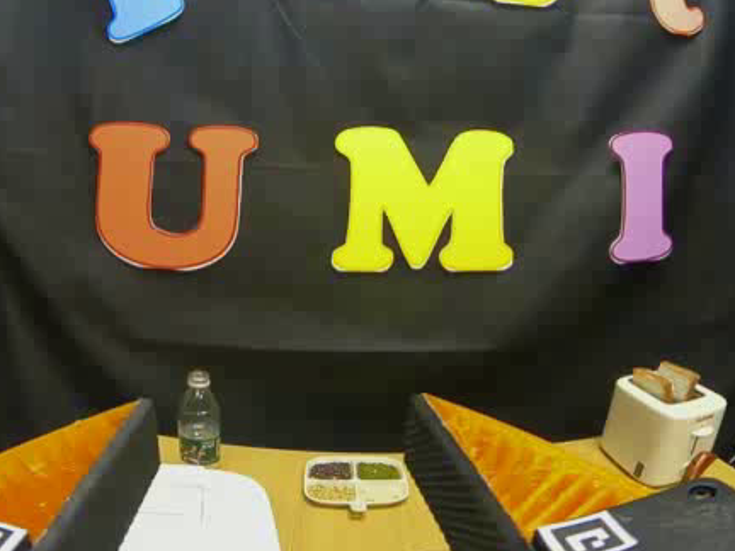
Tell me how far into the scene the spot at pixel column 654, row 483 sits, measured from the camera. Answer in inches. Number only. 26.9
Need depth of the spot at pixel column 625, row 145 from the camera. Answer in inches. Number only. 38.3
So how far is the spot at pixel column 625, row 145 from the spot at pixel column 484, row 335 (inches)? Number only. 19.9
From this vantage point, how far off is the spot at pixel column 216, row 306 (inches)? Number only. 38.0
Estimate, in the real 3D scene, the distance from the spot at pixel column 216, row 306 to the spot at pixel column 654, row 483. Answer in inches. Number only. 32.1
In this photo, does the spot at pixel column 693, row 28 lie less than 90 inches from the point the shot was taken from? yes
